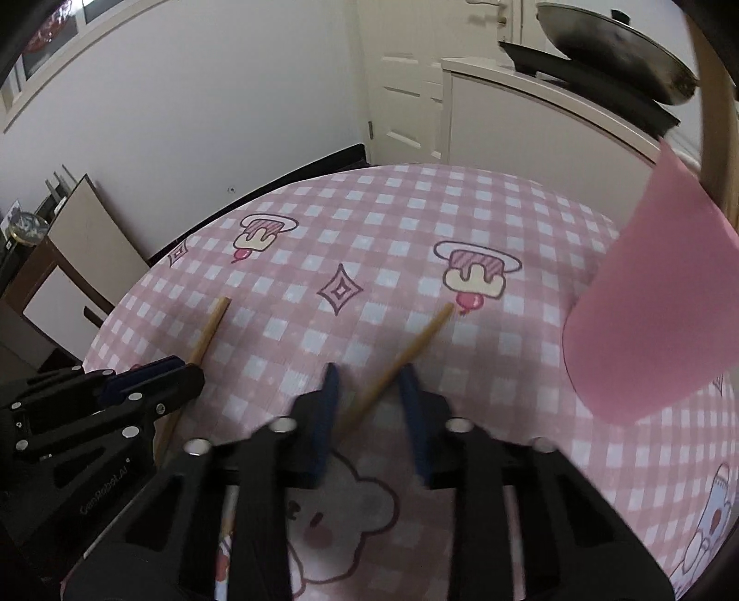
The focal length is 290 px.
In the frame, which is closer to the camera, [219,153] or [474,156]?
[474,156]

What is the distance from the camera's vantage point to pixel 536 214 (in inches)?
7.09

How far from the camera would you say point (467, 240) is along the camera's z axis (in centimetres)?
17.1

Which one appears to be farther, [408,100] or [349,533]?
[408,100]

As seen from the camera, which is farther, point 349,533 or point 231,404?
point 231,404

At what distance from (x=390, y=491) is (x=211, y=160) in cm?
145.4

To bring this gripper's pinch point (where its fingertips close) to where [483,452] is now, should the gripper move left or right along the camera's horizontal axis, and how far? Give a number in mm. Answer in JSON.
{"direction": "right", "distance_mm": 30}

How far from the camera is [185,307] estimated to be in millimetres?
165

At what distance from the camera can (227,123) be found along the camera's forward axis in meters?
1.009

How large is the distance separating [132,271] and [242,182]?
70.2 centimetres

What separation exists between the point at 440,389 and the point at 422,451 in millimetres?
51

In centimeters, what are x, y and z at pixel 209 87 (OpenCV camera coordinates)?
(-68.5, -92.5, 83.2)

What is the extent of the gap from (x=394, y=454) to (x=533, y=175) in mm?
392

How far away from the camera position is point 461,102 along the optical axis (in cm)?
34.6

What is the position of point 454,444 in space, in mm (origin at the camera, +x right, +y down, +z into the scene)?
(25, 41, 73)

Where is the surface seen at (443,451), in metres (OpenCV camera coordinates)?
(0.021, 0.043, 0.071)

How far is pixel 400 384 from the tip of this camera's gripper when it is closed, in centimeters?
1.9

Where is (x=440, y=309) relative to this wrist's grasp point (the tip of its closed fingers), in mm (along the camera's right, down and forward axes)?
(36, -32, 15)

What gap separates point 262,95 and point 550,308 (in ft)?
4.659

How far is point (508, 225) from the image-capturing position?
0.175m

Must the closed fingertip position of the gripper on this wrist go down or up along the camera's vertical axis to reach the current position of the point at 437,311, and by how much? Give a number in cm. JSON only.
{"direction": "up", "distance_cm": 3.1}

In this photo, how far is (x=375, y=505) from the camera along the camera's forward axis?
95 millimetres

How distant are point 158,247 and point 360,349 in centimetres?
155.5

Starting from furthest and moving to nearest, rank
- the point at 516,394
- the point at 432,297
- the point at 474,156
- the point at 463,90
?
1. the point at 474,156
2. the point at 463,90
3. the point at 432,297
4. the point at 516,394

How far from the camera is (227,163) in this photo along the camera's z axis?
1150mm

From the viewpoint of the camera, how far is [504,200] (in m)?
0.191

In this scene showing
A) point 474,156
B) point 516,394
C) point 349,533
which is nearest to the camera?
point 349,533
